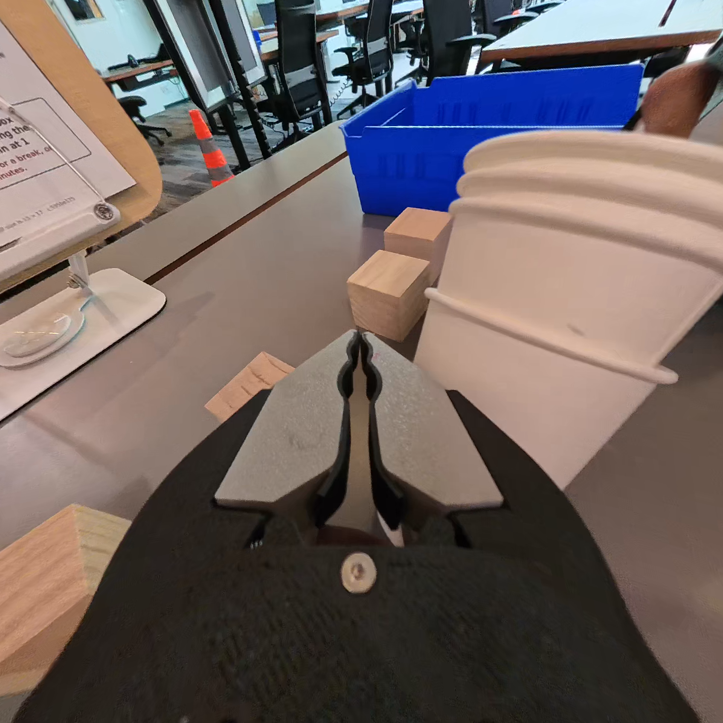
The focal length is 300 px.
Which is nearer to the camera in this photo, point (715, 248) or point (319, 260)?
point (715, 248)

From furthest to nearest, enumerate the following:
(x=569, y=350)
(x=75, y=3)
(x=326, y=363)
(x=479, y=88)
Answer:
(x=75, y=3) > (x=479, y=88) > (x=326, y=363) > (x=569, y=350)

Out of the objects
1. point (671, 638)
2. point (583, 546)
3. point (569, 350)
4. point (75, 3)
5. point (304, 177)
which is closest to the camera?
point (583, 546)

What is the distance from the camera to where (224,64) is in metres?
0.654

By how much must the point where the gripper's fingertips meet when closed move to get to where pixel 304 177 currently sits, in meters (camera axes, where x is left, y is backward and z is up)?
(0.102, -0.387, 0.314)

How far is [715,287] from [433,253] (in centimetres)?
22.2

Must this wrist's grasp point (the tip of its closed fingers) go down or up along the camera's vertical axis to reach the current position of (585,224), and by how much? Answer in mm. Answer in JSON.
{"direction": "up", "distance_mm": 17}

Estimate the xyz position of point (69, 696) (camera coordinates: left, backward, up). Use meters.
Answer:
(0.039, -0.041, -0.045)

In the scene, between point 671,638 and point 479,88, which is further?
point 479,88

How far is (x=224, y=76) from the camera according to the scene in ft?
2.162

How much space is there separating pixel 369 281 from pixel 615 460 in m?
0.200

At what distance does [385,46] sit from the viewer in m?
3.115

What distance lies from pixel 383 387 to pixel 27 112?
0.334m

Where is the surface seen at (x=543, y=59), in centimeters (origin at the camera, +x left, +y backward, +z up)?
(-76.6, -127.9, 127.2)

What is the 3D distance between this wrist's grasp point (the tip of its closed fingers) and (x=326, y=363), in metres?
0.049

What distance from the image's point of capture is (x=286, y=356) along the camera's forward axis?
0.890 feet

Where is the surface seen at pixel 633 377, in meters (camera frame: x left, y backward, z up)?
(-0.073, -0.082, -0.004)

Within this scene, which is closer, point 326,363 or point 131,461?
point 326,363

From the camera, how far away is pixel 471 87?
0.417 meters

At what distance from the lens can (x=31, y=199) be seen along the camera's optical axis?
0.729 ft

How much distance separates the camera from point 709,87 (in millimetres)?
129

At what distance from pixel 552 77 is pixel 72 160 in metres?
0.522

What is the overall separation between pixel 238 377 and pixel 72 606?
0.123 metres

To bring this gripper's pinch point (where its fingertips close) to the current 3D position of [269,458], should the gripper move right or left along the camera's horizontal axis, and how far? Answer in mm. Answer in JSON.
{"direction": "left", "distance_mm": 22}

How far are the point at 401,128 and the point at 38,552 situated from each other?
416mm

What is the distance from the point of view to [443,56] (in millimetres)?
1681

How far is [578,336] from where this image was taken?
0.263 feet
